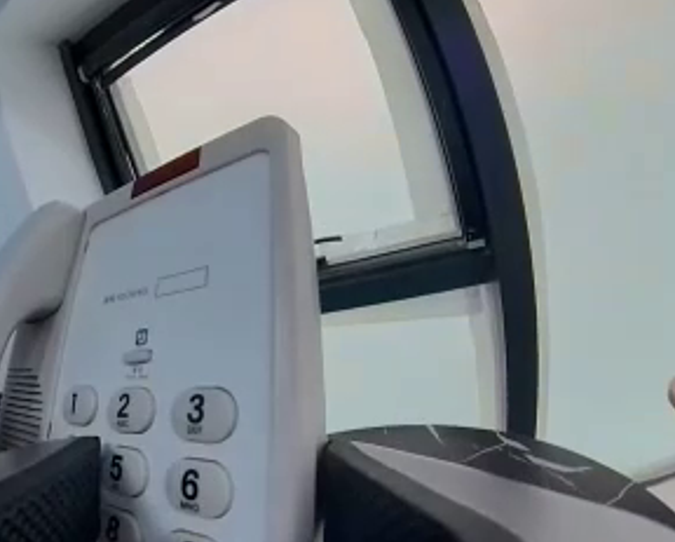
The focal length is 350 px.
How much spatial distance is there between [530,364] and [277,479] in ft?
2.83

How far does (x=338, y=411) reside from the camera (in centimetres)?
100.1

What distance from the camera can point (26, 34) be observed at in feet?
1.87

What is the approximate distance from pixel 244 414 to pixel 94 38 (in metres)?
1.12

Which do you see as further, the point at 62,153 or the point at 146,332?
the point at 62,153

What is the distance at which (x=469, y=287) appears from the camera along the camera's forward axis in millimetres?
848

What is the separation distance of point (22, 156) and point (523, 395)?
50.20 inches

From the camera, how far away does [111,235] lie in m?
0.11

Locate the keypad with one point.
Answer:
[165, 491]

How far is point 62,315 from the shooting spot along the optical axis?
0.10 m

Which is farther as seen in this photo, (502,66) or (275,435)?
(502,66)

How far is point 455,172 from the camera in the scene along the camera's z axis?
75.1cm

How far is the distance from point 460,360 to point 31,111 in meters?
1.23

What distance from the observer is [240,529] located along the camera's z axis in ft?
0.23

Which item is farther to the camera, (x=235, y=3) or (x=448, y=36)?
(x=235, y=3)

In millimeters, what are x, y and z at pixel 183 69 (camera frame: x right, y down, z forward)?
(-370, -540, 797)

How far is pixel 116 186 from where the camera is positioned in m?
0.83

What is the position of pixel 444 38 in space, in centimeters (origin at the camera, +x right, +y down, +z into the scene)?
(22.8, -43.7, 64.2)
